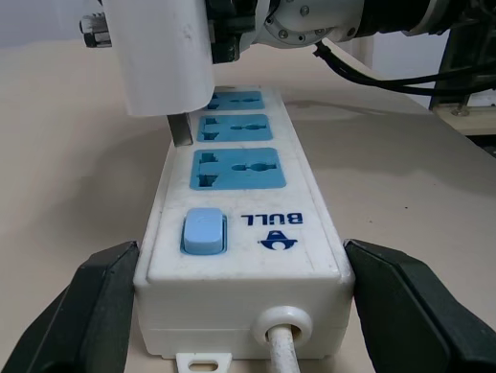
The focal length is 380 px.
The real width of the blue switch at (x=205, y=222) is roughly 1.1 cm.
The scene depth at the blue switch at (x=205, y=222) is 10.4 cm.
Measured point to point, the blue switch at (x=205, y=222) and the power strip at (x=243, y=258) are 1.5 cm apart.
The power strip at (x=243, y=258) appears at a camera distance of 9.8 cm.
